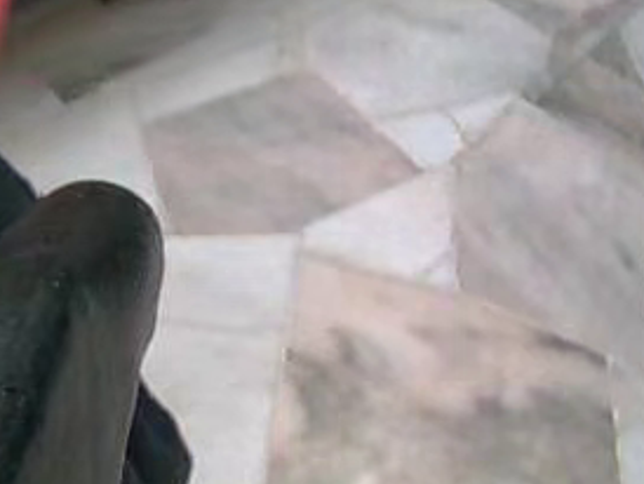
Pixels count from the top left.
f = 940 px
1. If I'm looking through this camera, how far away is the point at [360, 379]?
Roughly 85.2 cm.
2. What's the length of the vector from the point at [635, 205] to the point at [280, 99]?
Roughly 41.4 cm.
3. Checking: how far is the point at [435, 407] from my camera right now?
Roughly 82.5 cm.
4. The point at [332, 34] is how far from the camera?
Roughly 115.2 cm.
